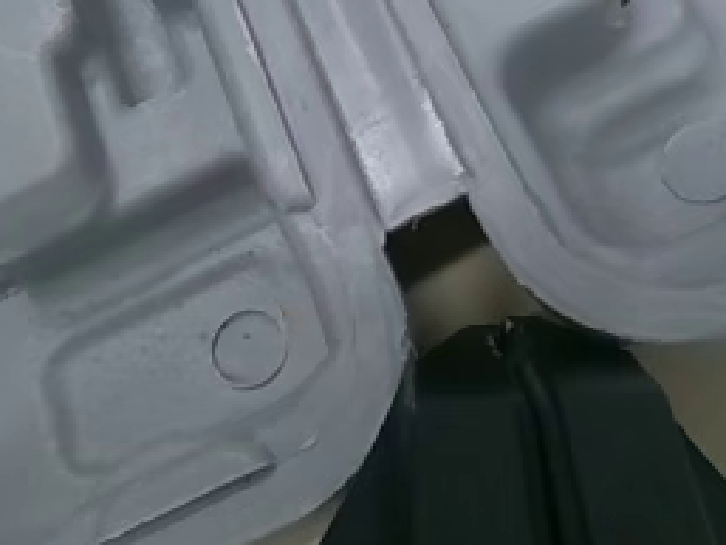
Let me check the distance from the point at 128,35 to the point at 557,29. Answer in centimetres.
4.5 cm.
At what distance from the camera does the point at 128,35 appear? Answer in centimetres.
11.5 cm.
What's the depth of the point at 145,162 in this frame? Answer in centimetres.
11.0 cm.
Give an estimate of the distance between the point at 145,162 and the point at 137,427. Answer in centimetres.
2.6 cm.
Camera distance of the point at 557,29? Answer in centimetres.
9.9 cm.
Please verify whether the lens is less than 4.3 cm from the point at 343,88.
No.
